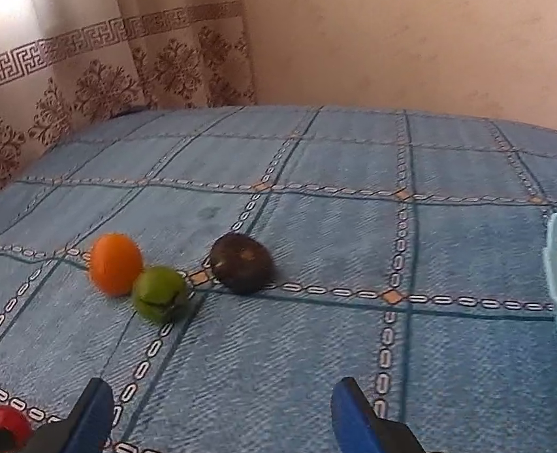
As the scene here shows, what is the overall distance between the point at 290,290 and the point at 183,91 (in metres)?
0.757

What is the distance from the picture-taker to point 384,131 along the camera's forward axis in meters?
0.476

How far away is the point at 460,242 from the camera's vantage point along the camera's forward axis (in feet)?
0.891

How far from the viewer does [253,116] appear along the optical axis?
1.832ft

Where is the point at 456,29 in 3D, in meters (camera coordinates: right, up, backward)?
(0.519, 0.570, -0.971)

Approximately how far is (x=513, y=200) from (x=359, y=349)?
217 millimetres

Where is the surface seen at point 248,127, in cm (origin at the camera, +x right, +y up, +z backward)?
(-3.6, 12.9, -50.8)

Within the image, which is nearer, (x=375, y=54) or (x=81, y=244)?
(x=81, y=244)

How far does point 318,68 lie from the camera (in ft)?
3.824

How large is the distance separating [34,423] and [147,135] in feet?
1.386

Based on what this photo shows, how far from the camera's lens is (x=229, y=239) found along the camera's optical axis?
0.841ft

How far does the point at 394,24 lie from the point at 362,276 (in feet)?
3.376

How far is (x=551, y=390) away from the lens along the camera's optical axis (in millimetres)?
161

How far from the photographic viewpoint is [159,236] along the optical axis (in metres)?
0.311

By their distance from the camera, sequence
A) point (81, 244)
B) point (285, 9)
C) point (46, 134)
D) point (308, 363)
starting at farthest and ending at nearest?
1. point (285, 9)
2. point (46, 134)
3. point (81, 244)
4. point (308, 363)

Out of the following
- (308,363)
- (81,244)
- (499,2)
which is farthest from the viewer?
(499,2)

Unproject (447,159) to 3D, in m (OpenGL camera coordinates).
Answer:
(0.178, 0.074, -0.392)

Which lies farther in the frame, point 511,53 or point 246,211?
point 511,53

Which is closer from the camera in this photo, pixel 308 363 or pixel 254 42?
pixel 308 363

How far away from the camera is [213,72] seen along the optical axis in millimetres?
1164

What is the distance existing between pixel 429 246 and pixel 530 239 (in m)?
0.088

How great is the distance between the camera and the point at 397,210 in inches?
12.47

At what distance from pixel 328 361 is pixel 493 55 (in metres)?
1.136
